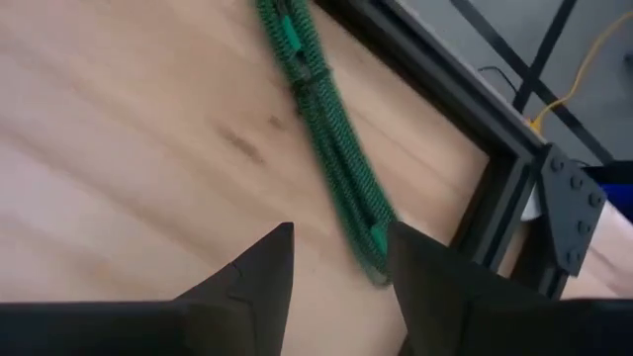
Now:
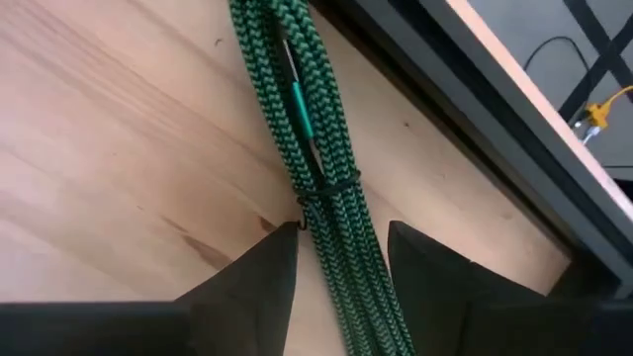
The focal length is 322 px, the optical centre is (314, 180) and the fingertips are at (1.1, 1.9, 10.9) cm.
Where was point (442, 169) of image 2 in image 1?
[390, 94]
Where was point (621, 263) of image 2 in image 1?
[519, 146]
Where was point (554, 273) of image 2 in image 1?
[480, 167]
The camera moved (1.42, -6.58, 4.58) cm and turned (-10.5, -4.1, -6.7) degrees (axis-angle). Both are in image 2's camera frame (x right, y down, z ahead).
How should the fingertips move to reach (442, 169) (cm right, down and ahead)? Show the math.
Same point in image 1: (390, 94)
Lens distortion: small
Corrected for the turn = (390, 94) rotated by (10.5, 4.1, 6.7) degrees = (435, 36)
Parallax in y = 36 - 169 = -133 px
Pixels from centre = 36 - 180 = -144 px
Depth = (focal length * move down - pixels from centre * move ahead) / parallax = (322 * (-6.58) - (-144) * 4.58) / (-133) = (-2118.76 - (-659.52)) / (-133) = -1459.24 / (-133) = 11.0 cm
Right of the camera = (x - centre x) * depth / focal length = (442 - 314) * 11.0 / 322 = 4.4 cm
Down from the camera = (y - centre y) * depth / focal length = (169 - 180) * 11.0 / 322 = -0.4 cm
From the fingertips = (right, down, depth) - fingertips = (4.4, -0.4, 11.0) - (1.1, 1.9, 10.9) = (3.3, -2.3, 0.1) cm
Between the fingers? no
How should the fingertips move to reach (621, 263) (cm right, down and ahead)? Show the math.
Same point in image 1: (519, 146)
Lens distortion: small
Corrected for the turn = (519, 146) rotated by (10.5, 4.1, 6.7) degrees = (567, 109)
Parallax in y = 109 - 263 = -154 px
Pixels from centre = 109 - 180 = -71 px
Depth = (focal length * move down - pixels from centre * move ahead) / parallax = (322 * (-6.58) - (-71) * 4.58) / (-154) = (-2118.76 - (-325.18)) / (-154) = -1793.58 / (-154) = 11.6 cm
Right of the camera ~ 11.2 cm
Down from the camera ~ 3.1 cm
From the fingertips = (right, down, depth) - fingertips = (11.2, 3.1, 11.6) - (1.1, 1.9, 10.9) = (10.1, 1.2, 0.7) cm
Between the fingers? no
